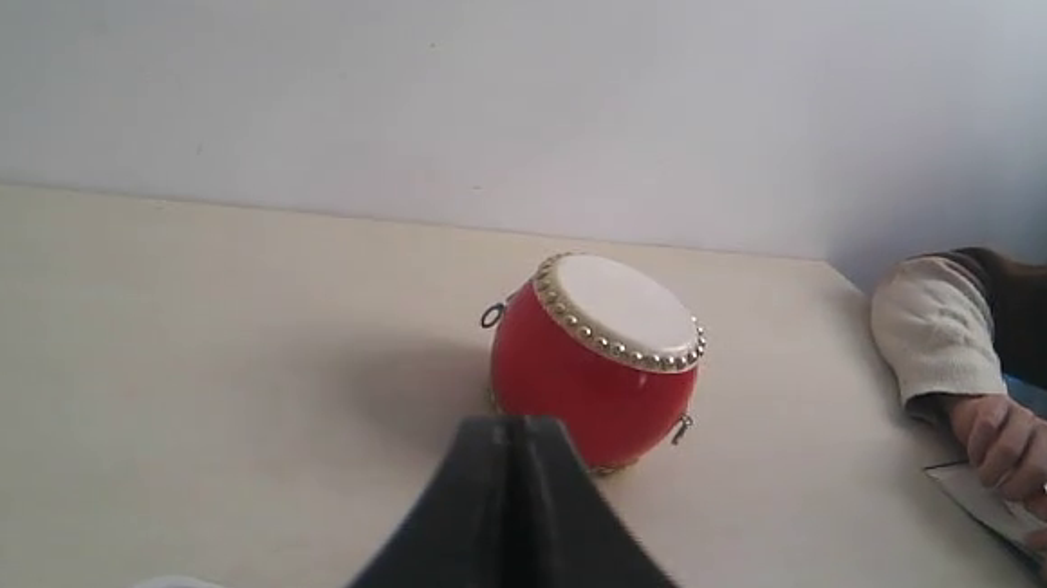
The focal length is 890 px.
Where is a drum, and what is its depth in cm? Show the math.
Location: (594, 358)
Opposite edges: (506, 300), (690, 418)
Size in the image = √((690 - 506)² + (418 - 300)²) = 219 px
True size ≈ 14.4 cm
Depth = focal length × true size / size in the image = 890 × 14.4 / 219 = 58.5 cm
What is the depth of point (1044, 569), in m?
0.670
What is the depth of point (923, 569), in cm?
63.6
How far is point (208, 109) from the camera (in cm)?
64.1
